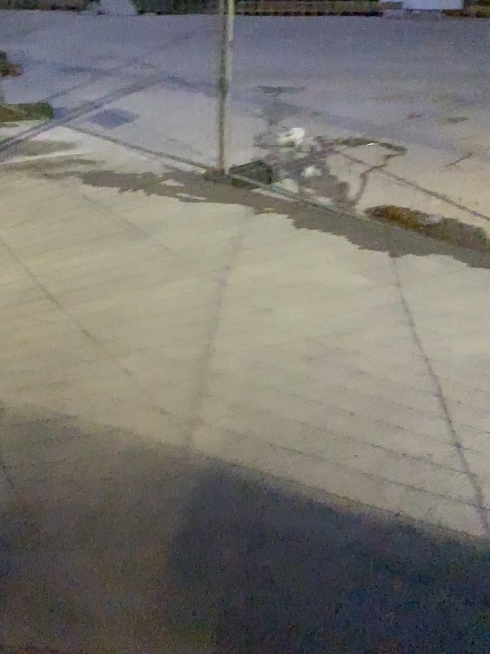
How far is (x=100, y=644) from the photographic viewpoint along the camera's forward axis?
168 centimetres

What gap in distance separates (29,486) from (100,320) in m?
1.27

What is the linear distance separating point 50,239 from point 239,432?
2461mm

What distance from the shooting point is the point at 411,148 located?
450 cm

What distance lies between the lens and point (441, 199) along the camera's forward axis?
14.6 feet

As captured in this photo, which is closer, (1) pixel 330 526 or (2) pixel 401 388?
(1) pixel 330 526

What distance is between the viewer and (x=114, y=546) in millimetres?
1975

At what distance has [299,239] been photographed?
4.46 m

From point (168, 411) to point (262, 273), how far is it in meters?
1.50

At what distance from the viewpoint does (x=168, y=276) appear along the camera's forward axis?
388 centimetres

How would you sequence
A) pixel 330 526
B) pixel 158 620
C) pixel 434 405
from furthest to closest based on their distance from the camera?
pixel 434 405
pixel 330 526
pixel 158 620

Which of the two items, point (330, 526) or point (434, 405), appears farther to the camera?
point (434, 405)

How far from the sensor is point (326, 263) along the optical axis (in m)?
4.09

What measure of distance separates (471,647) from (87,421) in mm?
1440

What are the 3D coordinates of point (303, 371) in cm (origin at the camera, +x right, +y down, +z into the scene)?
(24, 18, 293)

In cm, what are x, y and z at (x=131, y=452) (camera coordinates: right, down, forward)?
(-38, 42, 239)

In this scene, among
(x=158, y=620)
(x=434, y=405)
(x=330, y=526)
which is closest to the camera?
(x=158, y=620)

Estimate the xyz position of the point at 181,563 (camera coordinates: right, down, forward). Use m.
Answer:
(-0.17, 0.63, 1.93)

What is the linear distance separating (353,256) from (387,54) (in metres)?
1.31

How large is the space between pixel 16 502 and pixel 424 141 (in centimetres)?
335

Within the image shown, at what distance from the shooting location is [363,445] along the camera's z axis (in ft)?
8.07

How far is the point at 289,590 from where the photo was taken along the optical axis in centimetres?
185
